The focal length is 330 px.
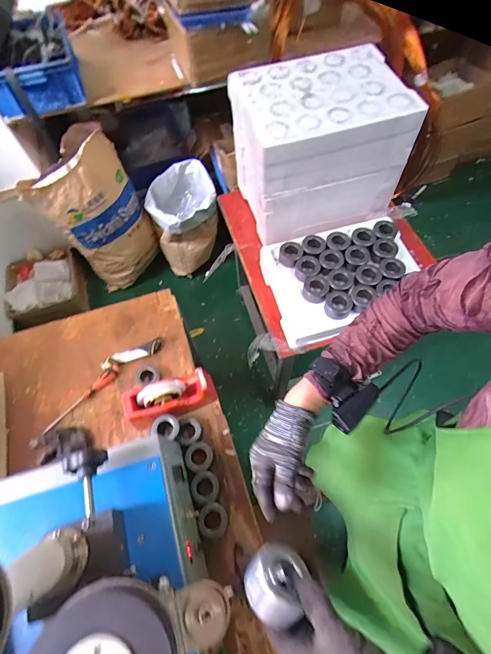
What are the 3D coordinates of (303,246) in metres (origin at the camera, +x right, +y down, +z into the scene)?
(0.151, -0.208, 0.857)

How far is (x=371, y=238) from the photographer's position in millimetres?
878

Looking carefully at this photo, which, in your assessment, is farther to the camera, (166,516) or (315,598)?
(166,516)

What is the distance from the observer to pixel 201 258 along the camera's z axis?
1.73 m

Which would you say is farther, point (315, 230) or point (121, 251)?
point (121, 251)

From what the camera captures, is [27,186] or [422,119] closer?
[422,119]

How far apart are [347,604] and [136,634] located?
521mm

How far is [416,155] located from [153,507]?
1.81m

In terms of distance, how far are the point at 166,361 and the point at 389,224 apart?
69.1 centimetres

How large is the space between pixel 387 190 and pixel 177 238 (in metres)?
0.95

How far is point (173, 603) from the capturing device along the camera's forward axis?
38.8 cm

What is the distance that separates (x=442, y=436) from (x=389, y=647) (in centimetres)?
46.0

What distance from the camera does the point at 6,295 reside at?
1.47 metres

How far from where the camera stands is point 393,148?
0.79 meters

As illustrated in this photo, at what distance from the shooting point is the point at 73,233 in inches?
54.57

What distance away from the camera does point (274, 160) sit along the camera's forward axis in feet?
2.42

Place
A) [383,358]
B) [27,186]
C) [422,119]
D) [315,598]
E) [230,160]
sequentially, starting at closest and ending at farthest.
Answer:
[315,598]
[383,358]
[422,119]
[27,186]
[230,160]

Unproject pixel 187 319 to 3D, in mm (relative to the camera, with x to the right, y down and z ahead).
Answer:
(-283, -38, 1615)

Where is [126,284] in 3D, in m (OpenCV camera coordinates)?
(-0.615, -0.220, 1.715)

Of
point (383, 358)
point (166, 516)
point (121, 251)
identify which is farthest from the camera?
point (121, 251)

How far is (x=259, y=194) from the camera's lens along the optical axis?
2.664 feet

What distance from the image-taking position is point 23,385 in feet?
2.81

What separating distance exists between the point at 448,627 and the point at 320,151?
31.92 inches
